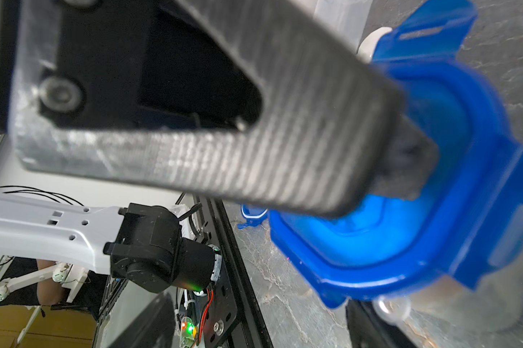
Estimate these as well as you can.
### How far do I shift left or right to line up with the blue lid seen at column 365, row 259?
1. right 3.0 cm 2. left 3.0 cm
1

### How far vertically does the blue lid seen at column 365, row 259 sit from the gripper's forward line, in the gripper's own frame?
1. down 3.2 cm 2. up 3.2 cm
2

